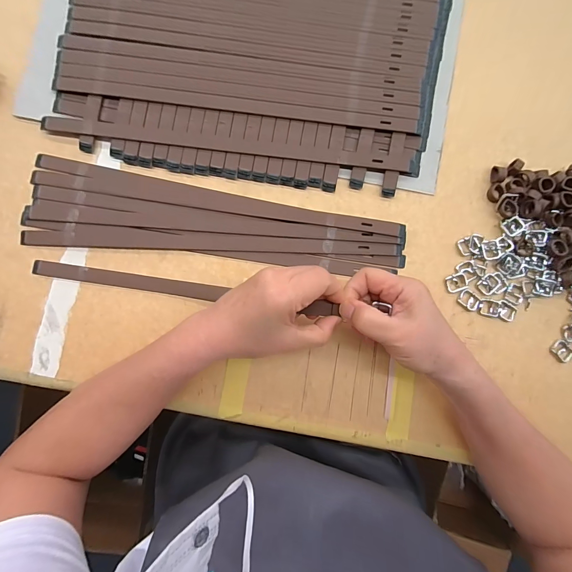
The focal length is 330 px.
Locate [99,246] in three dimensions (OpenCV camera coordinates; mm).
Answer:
(-201, -43, 353)

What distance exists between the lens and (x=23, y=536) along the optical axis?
22.9cm

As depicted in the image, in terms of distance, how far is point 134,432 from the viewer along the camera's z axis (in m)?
0.314

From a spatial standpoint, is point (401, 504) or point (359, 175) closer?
point (401, 504)

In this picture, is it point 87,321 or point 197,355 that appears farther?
point 87,321

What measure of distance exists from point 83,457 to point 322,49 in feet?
1.559

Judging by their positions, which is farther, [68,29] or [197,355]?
[68,29]

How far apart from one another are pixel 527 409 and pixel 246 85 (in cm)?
46.8

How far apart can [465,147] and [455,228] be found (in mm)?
93

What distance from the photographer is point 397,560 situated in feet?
0.768

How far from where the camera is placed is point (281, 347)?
28.1cm

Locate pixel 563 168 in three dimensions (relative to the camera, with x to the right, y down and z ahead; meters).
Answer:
(0.320, -0.136, 0.379)

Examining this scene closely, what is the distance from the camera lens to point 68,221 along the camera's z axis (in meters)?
0.350

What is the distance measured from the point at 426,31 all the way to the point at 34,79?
43.8 cm

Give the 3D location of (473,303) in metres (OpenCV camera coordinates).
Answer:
(0.207, 0.019, 0.363)

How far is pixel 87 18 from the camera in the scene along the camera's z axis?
0.362 metres

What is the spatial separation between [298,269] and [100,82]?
31.2 cm

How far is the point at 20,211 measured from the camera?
13.78 inches

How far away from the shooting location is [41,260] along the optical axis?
1.143 feet

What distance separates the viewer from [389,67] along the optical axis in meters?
0.368

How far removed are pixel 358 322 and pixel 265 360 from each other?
12.0 centimetres
